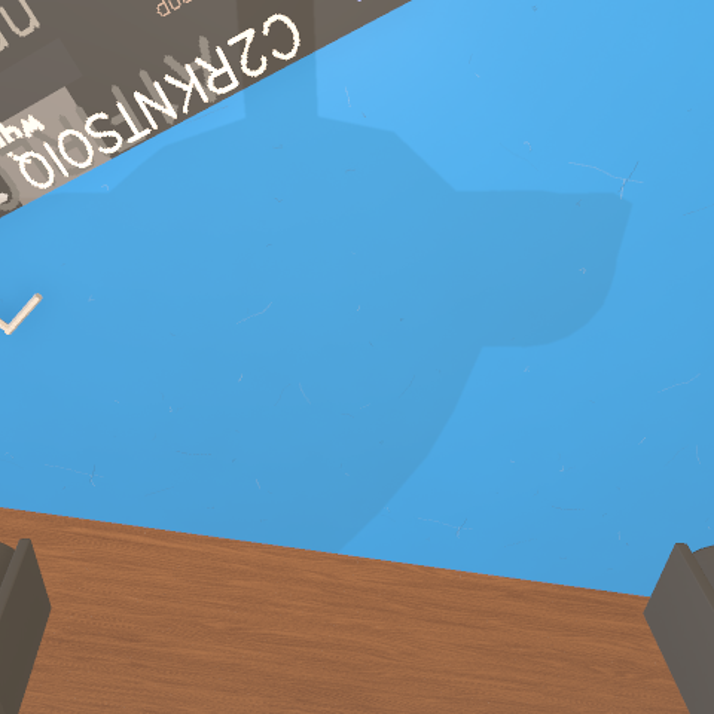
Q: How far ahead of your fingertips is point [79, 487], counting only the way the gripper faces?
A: 0.182 meters.
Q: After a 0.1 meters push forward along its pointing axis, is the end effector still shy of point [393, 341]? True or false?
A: True.
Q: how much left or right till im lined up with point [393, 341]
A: Right: 0.037 meters.
